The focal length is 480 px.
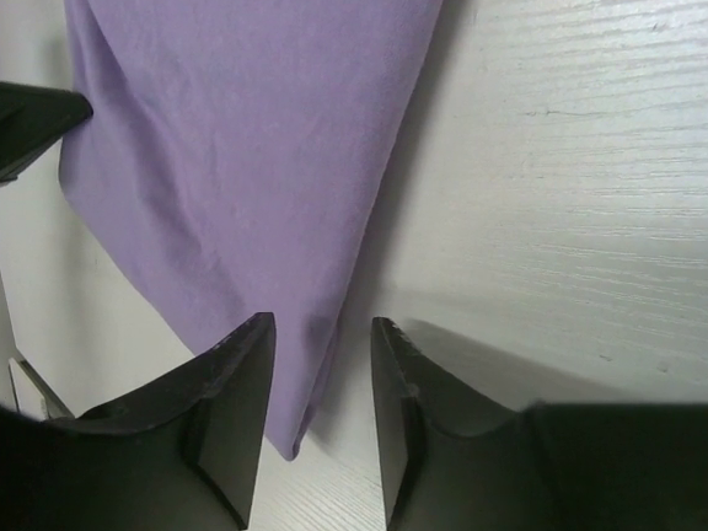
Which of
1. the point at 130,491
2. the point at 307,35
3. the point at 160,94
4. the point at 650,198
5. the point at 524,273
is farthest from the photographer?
the point at 160,94

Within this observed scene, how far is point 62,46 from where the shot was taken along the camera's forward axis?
336 millimetres

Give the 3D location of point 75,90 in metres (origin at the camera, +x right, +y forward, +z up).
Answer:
(-0.178, 0.302, 0.112)

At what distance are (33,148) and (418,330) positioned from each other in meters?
0.282

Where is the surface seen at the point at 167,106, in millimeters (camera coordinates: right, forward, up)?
(-89, 227, 76)

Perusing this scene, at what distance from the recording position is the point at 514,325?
0.130 m

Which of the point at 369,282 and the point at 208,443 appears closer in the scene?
the point at 208,443

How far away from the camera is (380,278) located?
0.162m

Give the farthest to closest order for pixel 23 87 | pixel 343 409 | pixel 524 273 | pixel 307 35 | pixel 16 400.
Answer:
pixel 16 400, pixel 23 87, pixel 343 409, pixel 307 35, pixel 524 273

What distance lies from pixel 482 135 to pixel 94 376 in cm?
43.8

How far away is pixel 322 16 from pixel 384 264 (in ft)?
0.263

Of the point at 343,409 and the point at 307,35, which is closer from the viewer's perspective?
the point at 307,35

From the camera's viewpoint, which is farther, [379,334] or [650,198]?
[379,334]

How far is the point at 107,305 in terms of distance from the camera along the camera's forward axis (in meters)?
0.372

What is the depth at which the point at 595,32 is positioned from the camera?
10.5 centimetres

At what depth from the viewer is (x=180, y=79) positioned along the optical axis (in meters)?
0.215

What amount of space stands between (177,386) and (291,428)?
0.391ft

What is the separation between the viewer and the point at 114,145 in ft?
0.888

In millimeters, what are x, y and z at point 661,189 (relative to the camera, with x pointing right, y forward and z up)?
(64, 101, 16)

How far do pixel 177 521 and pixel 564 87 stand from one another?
11.4 centimetres

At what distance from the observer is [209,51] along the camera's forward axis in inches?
7.75

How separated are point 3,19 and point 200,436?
0.533m

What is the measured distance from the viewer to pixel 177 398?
0.275 feet
